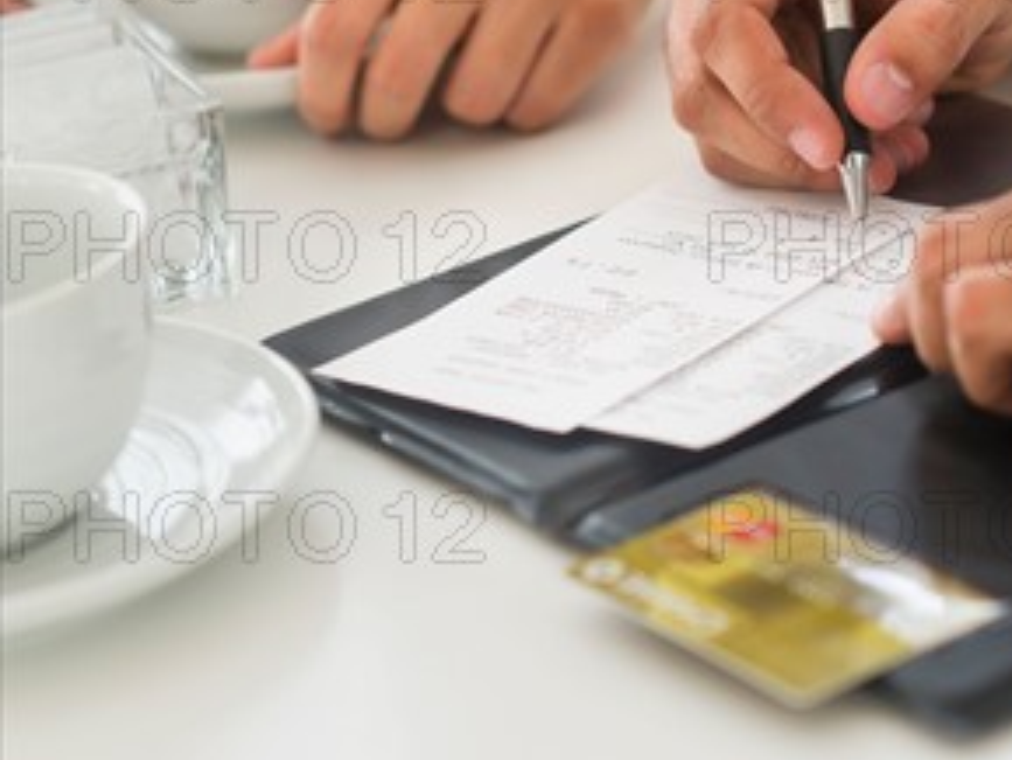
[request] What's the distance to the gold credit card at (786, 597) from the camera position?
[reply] Around 36.6 inches
